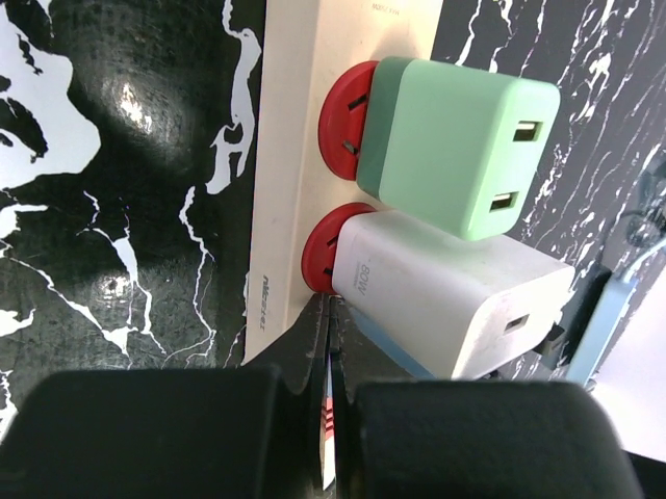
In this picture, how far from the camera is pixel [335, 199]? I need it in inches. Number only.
5
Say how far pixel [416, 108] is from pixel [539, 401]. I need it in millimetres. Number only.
89
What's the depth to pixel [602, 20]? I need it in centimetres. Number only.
23
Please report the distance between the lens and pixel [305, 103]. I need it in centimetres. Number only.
11
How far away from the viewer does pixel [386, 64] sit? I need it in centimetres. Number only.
11
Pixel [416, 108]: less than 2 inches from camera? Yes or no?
No.
